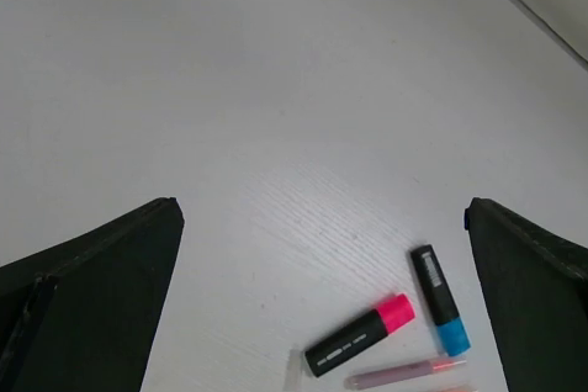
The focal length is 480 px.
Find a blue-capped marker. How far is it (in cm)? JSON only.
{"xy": [444, 312], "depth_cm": 45.3}
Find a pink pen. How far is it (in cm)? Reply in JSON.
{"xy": [425, 367], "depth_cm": 44.4}
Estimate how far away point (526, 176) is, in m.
0.547
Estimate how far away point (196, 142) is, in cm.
40.7
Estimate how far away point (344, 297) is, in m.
0.433
